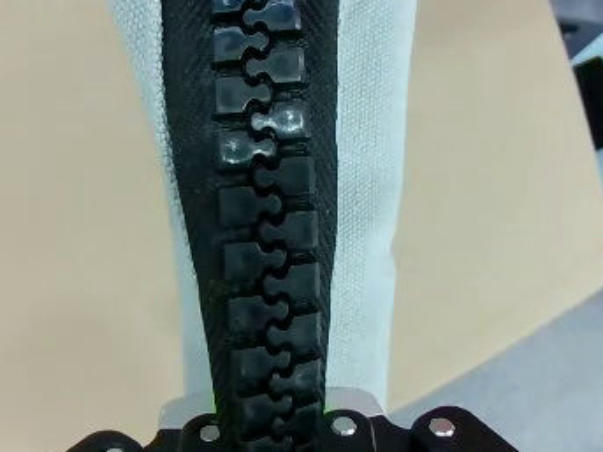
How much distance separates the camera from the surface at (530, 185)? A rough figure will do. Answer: 21 inches
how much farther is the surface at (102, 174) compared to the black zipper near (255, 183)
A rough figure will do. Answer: 13 inches
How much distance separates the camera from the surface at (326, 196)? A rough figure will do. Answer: 4 inches
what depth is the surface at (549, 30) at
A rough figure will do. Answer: 19 inches
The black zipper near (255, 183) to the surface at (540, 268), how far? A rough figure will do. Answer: 20 inches
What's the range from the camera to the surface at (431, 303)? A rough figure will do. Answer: 20 inches
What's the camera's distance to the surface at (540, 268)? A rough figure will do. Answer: 21 inches
